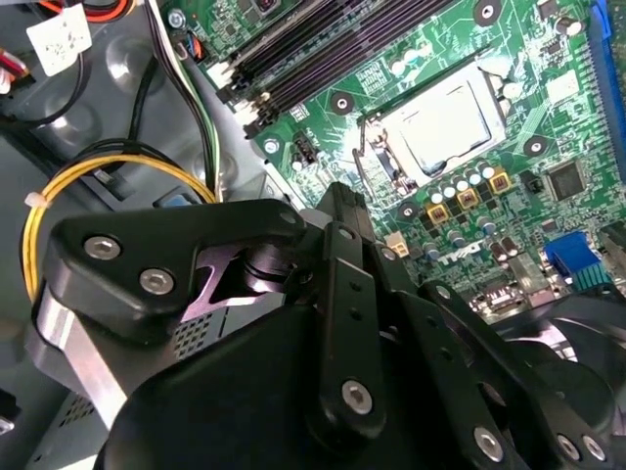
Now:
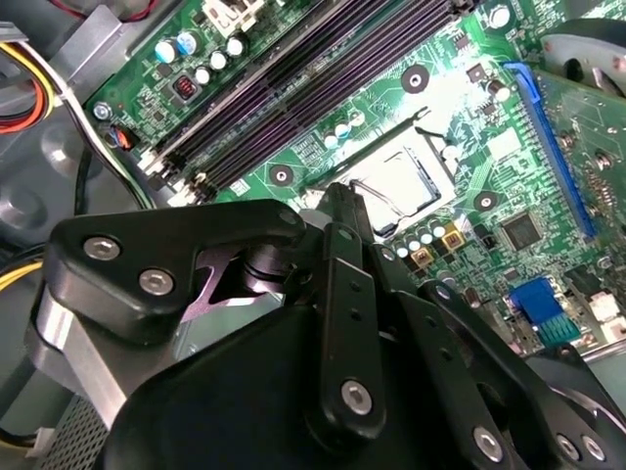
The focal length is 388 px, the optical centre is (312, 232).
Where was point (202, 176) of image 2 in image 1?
[267, 96]
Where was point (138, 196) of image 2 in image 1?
[199, 114]
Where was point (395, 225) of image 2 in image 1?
[445, 163]
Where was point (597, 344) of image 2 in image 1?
out of view
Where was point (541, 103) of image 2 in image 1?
[610, 39]
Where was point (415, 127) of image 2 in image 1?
[476, 65]
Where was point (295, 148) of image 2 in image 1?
[360, 75]
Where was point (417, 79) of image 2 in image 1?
[489, 11]
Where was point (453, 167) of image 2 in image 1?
[506, 110]
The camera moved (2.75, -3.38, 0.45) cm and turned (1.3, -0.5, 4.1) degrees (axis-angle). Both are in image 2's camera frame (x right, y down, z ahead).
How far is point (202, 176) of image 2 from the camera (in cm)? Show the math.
Same point in image 1: (267, 96)
Lens distortion: small
Corrected for the turn = (267, 96) rotated by (-1.3, 0.5, -4.1) degrees = (262, 109)
Parallax in y = 109 - 176 = -67 px
Pixels from centre = 109 - 232 = -123 px
Depth = (focal length * move down - pixels from centre * move ahead) / parallax = (388 * (-3.38) - (-123) * 0.45) / (-67) = (-1311.44 - (-55.35)) / (-67) = -1256.09 / (-67) = 18.7 cm
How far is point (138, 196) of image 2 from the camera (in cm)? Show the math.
Same point in image 1: (199, 114)
Lens distortion: small
Corrected for the turn = (199, 114) rotated by (-1.3, 0.5, -4.1) degrees = (196, 132)
Parallax in y = 132 - 196 = -64 px
Pixels from centre = 132 - 232 = -100 px
Depth = (focal length * move down - pixels from centre * move ahead) / parallax = (388 * (-3.38) - (-100) * 0.45) / (-64) = (-1311.44 - (-45)) / (-64) = -1266.44 / (-64) = 19.8 cm
